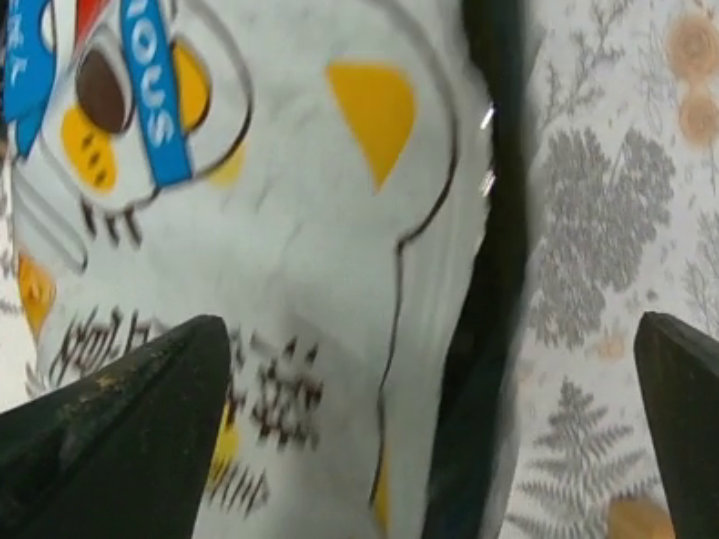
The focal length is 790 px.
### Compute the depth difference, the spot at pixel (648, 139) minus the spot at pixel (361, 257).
The front-to-back separation from the spot at pixel (361, 257) back to the spot at pixel (648, 139) is 28.4 centimeters.

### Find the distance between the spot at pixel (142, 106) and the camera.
Seen from the camera, the spot at pixel (142, 106) lies at a depth of 18.4 centimeters.

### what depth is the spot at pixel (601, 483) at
The estimated depth of the spot at pixel (601, 483) from the camera is 44.1 centimeters.

